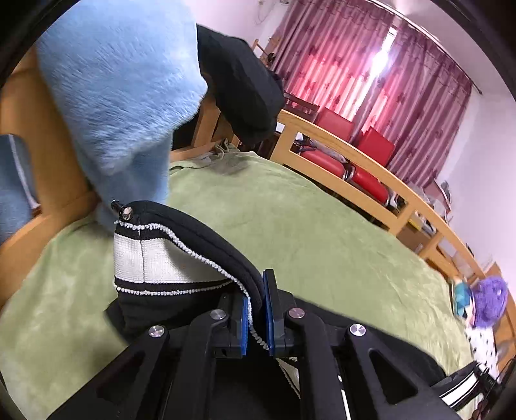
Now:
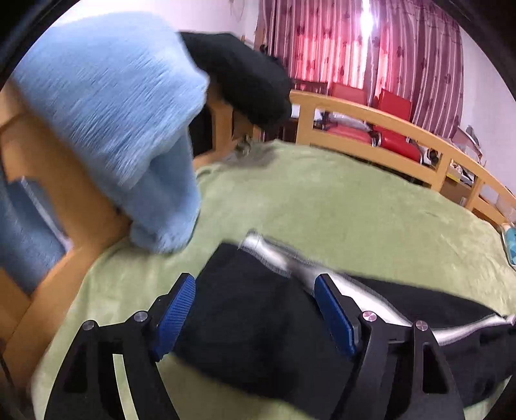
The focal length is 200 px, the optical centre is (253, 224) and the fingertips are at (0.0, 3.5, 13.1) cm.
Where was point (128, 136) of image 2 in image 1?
[124, 127]
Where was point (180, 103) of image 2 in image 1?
[177, 108]
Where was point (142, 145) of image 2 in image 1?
[134, 139]
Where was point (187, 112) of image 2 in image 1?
[180, 118]
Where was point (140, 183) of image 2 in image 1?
[120, 171]
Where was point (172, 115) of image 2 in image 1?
[167, 118]
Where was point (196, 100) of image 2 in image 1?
[191, 108]
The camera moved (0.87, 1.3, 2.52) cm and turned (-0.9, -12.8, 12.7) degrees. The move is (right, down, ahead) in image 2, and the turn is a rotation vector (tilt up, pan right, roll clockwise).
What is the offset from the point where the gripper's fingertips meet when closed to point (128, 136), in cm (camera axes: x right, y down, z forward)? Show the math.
Same point in image 1: (124, 127)
Lens distortion: too large to triangulate
Estimated depth ≈ 17.4 cm
Right of the camera ≈ -14.0 cm
Down from the camera ≈ -9.9 cm
From the fingertips = (right, down, depth) - fingertips = (-14.0, -9.9, 17.4) - (0.0, 3.5, 13.1) = (-14.0, -13.4, 4.3) cm
If I closed now, would that point be between the fingertips? no
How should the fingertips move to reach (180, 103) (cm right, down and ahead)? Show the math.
Same point in image 1: (177, 108)
Lens distortion: too large to triangulate
Estimated depth ≈ 20.0 cm
Right of the camera ≈ -9.0 cm
Down from the camera ≈ -14.9 cm
From the fingertips = (right, down, depth) - fingertips = (-9.0, -14.9, 20.0) - (0.0, 3.5, 13.1) = (-9.0, -18.4, 6.9) cm
If I closed now, would that point be between the fingertips? no
